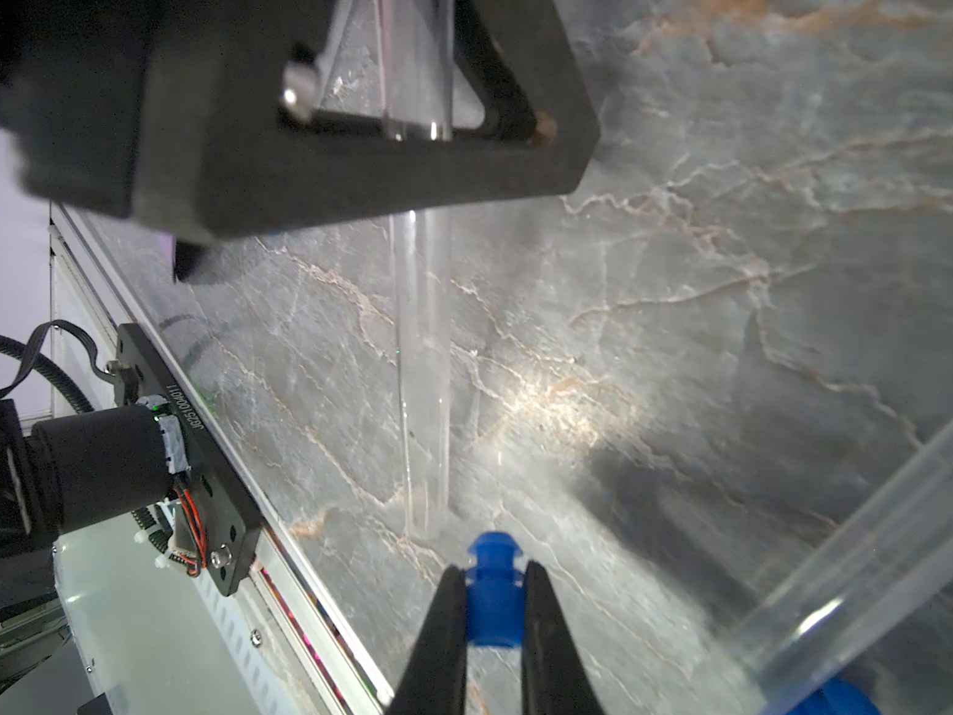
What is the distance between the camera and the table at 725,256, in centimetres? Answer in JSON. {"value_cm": 9.4}
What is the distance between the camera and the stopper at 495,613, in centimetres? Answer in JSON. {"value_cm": 8.1}
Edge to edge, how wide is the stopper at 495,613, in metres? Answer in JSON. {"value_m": 0.011}
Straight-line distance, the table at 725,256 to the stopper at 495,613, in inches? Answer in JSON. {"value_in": 3.4}
